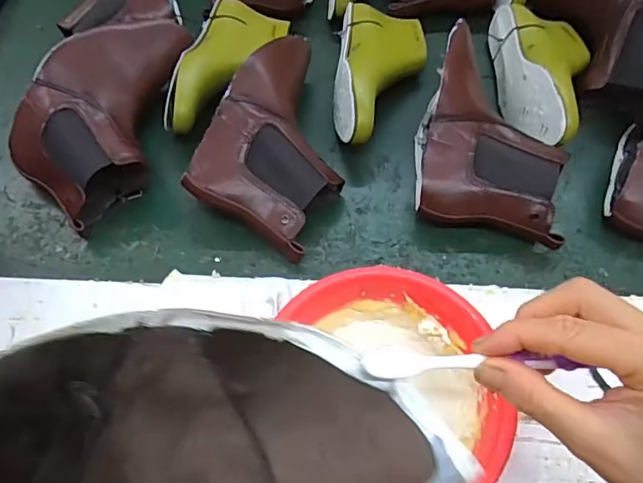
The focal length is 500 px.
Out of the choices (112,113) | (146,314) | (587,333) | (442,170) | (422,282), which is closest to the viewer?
(146,314)

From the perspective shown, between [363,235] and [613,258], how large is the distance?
271 millimetres

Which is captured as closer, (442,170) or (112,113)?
(442,170)

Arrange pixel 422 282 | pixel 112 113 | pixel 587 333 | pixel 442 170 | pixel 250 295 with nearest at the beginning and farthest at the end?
pixel 587 333 → pixel 422 282 → pixel 250 295 → pixel 442 170 → pixel 112 113

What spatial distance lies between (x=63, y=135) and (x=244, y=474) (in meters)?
0.466

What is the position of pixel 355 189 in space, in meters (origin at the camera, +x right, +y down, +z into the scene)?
(0.040, -0.061, 0.594)

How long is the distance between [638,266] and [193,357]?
503 millimetres

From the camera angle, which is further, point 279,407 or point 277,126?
point 277,126

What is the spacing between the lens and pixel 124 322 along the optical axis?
216 mm

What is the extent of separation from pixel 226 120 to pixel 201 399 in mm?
371

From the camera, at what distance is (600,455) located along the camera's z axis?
0.238m

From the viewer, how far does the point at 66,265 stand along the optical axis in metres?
0.548

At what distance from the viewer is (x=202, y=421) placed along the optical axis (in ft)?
0.768

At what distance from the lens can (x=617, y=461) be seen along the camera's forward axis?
23.4 centimetres

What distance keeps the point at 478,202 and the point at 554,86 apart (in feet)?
0.541

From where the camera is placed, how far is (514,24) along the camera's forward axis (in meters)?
0.648

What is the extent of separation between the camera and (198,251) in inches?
21.96

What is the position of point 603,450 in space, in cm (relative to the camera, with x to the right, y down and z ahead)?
(13.6, 10.1, 23.7)

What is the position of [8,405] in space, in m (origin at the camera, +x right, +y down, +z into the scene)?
(-0.132, 0.069, 0.209)

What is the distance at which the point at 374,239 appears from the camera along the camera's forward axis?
55.6 cm

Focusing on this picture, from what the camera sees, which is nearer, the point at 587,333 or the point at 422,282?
the point at 587,333

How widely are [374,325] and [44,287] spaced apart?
322 millimetres

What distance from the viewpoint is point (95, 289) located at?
0.484m
